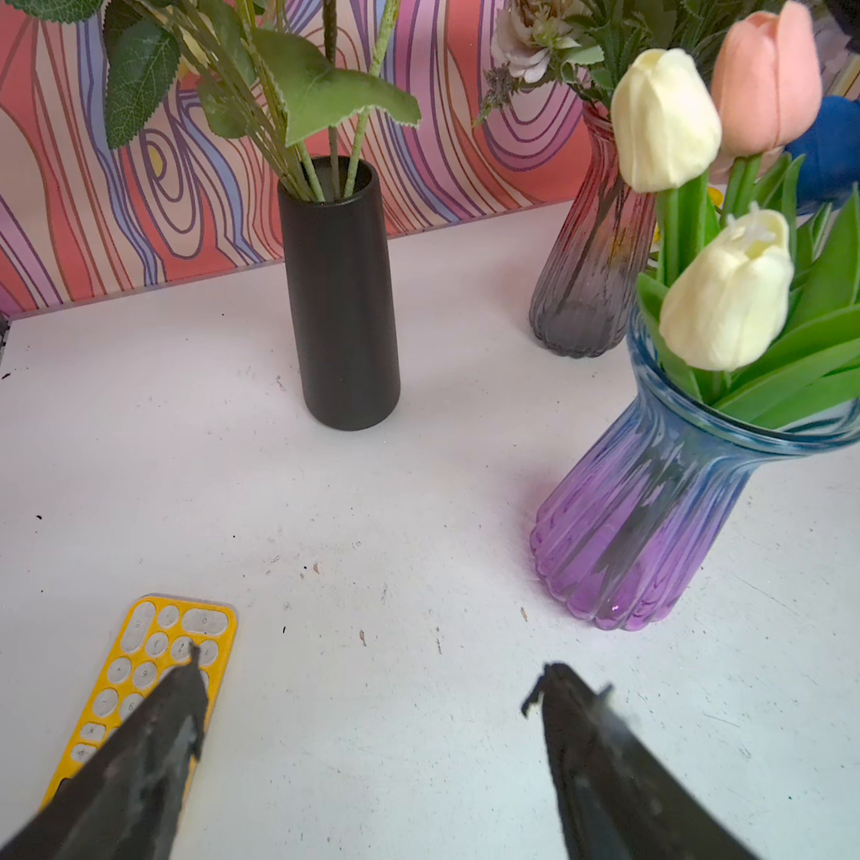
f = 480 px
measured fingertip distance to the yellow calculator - 0.317 m.
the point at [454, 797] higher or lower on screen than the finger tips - Lower.
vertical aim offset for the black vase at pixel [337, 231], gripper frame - 0.050 m up.
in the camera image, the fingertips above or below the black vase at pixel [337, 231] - Below.
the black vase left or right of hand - Left.
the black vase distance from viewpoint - 0.324 m.
